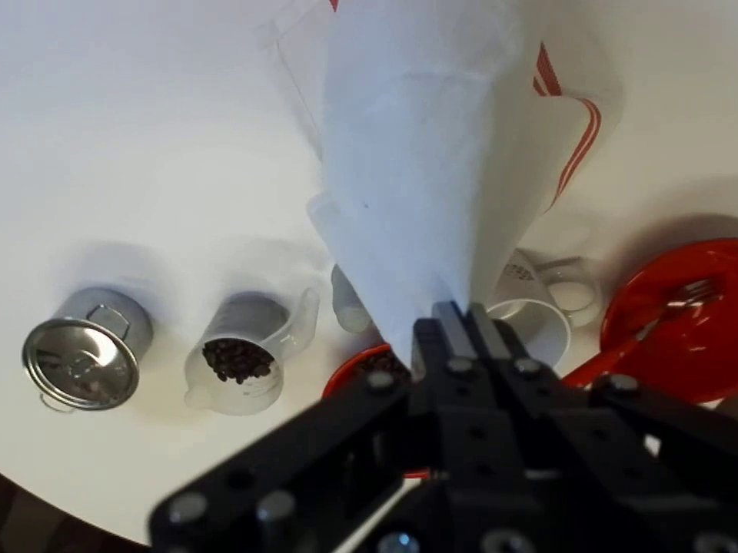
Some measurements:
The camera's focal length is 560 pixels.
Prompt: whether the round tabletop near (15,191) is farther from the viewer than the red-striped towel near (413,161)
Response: yes

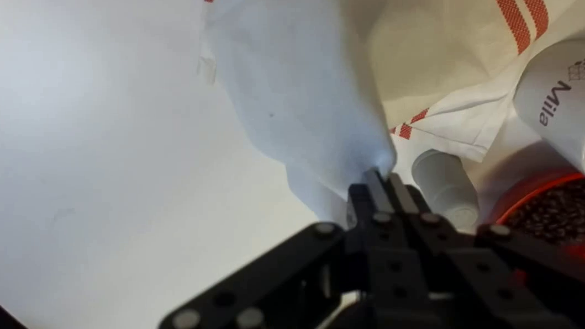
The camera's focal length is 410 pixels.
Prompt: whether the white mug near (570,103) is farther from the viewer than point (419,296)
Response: yes

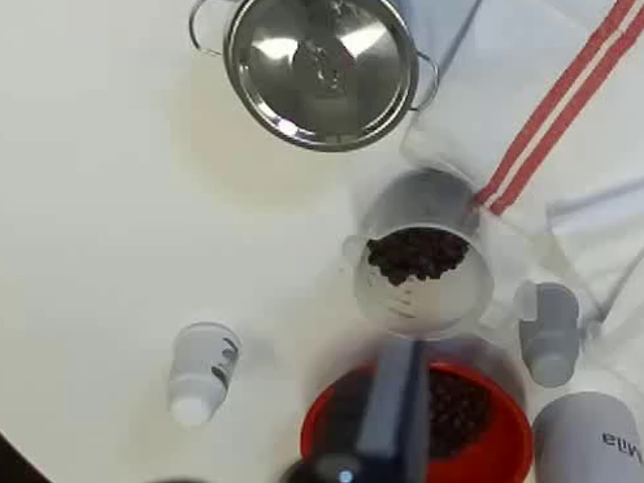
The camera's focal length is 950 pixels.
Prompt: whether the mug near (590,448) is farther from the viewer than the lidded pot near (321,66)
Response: yes

